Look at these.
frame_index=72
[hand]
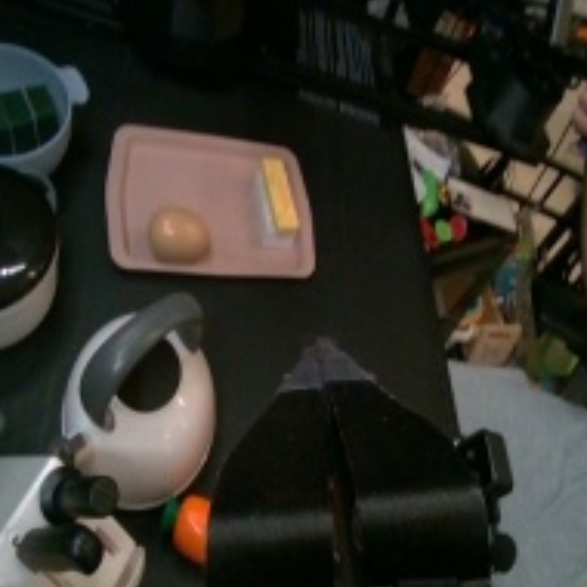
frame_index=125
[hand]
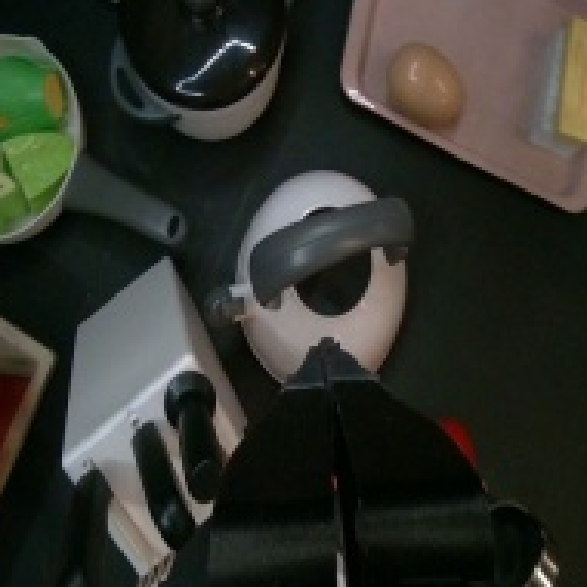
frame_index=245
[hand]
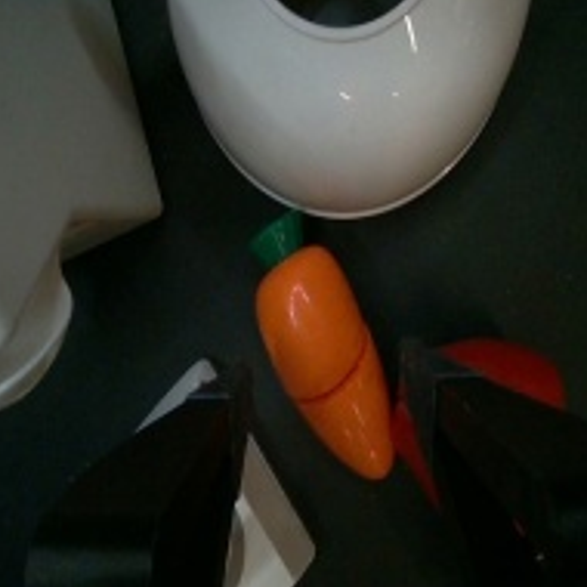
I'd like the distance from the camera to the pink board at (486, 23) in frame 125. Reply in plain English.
0.406 m or so.
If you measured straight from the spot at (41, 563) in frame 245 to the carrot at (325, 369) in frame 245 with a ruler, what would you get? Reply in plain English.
~0.112 m
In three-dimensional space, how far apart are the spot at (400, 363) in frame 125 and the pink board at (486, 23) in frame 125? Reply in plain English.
I'd say 0.233 m.
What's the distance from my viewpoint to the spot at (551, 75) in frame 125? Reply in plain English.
The spot at (551, 75) in frame 125 sits about 0.388 m away.
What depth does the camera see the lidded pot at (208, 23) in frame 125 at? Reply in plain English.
About 0.337 m from the camera.
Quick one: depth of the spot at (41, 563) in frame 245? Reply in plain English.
The depth is 0.071 m.
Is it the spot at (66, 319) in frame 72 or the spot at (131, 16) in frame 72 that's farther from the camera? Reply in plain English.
The spot at (131, 16) in frame 72 is further away.
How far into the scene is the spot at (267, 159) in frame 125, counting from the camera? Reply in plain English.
About 0.384 m from the camera.
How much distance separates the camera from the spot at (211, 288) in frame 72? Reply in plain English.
Somewhere near 0.490 m.
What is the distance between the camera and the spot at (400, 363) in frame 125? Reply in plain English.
It's 0.364 m away.
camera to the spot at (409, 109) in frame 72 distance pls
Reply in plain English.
Somewhere near 0.731 m.
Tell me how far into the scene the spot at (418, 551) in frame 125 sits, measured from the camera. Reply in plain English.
0.070 m from the camera.
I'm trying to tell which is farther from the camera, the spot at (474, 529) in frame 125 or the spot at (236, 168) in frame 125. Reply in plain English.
I think the spot at (236, 168) in frame 125.
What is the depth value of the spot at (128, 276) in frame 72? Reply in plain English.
Maybe 0.471 m.
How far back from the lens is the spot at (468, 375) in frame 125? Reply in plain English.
It's roughly 0.364 m from the lens.
